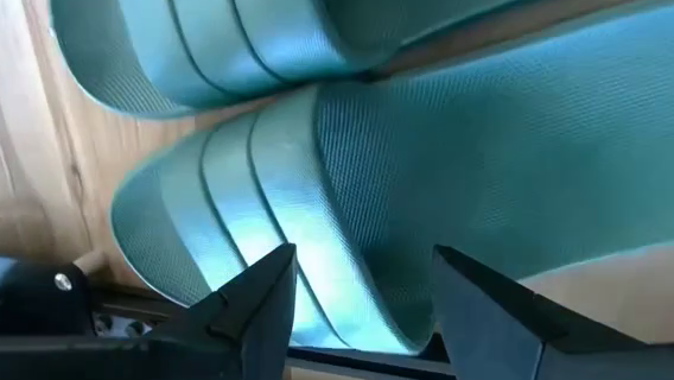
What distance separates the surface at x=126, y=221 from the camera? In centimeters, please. 18cm
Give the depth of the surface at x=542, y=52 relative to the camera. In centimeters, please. 13cm
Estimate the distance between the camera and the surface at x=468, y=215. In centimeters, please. 15cm
